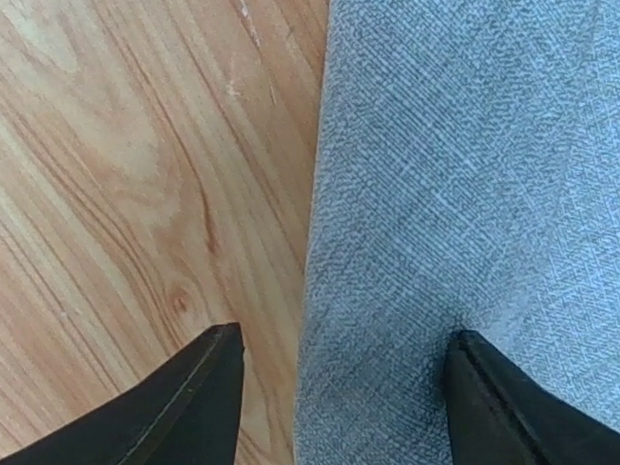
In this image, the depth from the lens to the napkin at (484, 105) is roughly 0.146 m.
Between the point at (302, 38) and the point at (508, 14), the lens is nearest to the point at (508, 14).
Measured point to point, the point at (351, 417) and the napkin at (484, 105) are 0.068 m apart.
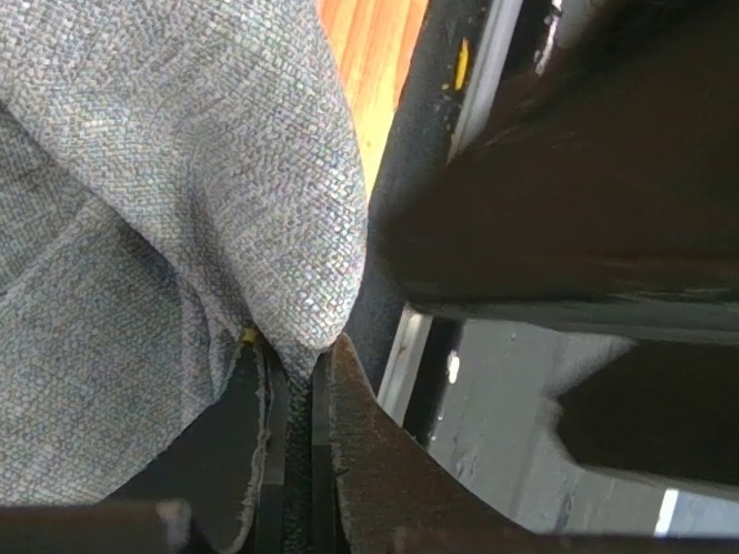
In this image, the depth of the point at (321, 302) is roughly 0.121 m.
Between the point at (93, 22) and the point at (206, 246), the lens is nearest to the point at (93, 22).
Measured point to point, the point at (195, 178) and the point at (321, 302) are 0.026 m apart.
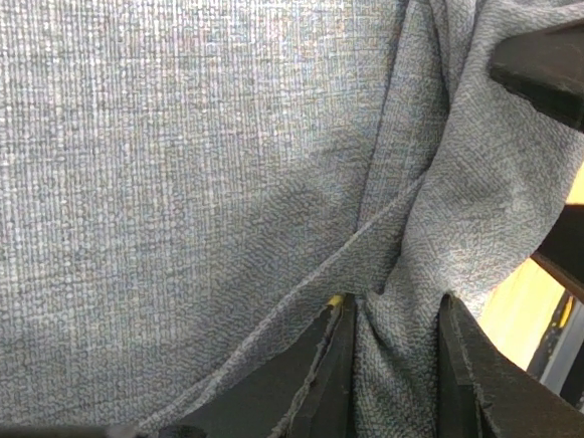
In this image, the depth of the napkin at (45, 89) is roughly 0.113 m.
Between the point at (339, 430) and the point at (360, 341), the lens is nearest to the point at (339, 430).
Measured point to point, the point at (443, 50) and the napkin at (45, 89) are 0.085 m apart.
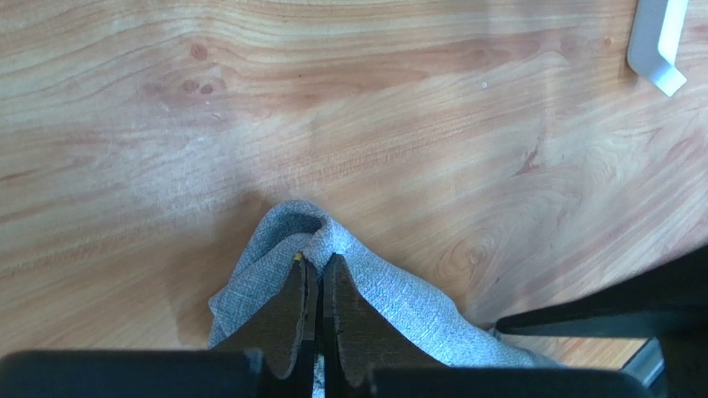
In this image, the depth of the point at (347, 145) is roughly 0.184 m.
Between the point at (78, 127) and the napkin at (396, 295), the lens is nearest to the point at (78, 127).
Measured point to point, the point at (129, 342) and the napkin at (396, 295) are 0.094 m apart.
